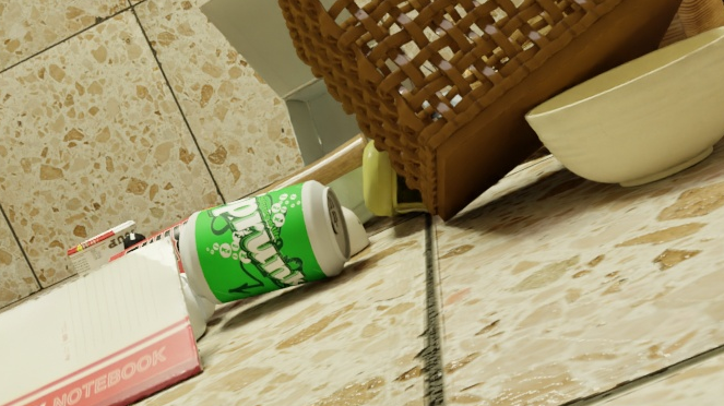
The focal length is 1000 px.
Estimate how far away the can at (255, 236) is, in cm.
90.4
